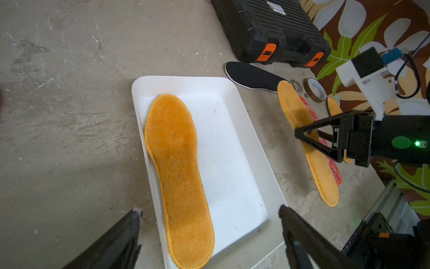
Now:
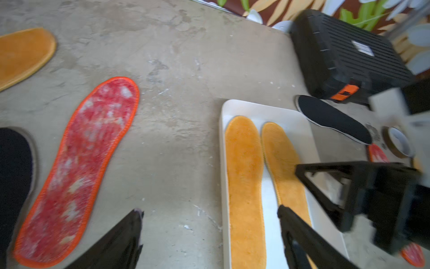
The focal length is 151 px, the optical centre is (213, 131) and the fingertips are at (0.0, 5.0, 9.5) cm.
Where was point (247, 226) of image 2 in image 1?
[187, 210]
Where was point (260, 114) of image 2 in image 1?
[187, 88]
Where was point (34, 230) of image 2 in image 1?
out of view
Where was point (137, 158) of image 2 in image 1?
[15, 180]
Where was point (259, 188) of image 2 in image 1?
[196, 166]
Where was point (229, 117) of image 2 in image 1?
[151, 98]
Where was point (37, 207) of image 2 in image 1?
out of view
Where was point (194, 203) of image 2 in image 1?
[118, 209]
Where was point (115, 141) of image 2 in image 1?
out of view
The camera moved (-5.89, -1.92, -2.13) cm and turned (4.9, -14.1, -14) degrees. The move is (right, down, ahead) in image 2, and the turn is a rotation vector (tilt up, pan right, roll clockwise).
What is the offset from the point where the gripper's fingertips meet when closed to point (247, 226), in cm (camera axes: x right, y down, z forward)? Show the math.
Same point in image 1: (187, 210)
Lens distortion: small
With the camera's turn undone = (187, 210) rotated by (-4.9, 14.1, 14) degrees = (203, 220)
Shift in x = 203 - 247 = -44 px
Pixels from centre = 203 - 213 = -10 px
Depth = (focal length * move right - pixels from centre * move ahead) / shift = (151 * (-5.89) - (-10) * (-2.13)) / (-44) = (-889.39 - 21.3) / (-44) = -910.69 / (-44) = 20.7 cm
Right of the camera: about 4.6 cm
Down from the camera: about 12.2 cm
From the fingertips = (right, down, depth) - fingertips = (4.6, 12.2, 20.7) - (0.0, 5.0, 9.5) = (4.6, 7.2, 11.2) cm
Between the fingers? no
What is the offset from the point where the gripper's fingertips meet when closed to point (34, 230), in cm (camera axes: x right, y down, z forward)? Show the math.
Same point in image 1: out of view, so can't triangulate
Depth: about 15.9 cm
Right of the camera: about -18.9 cm
Down from the camera: about 9.8 cm
From the fingertips = (right, down, depth) - fingertips = (-18.9, 9.8, 15.9) - (0.0, 5.0, 9.5) = (-18.9, 4.8, 6.4) cm
Between the fingers? no
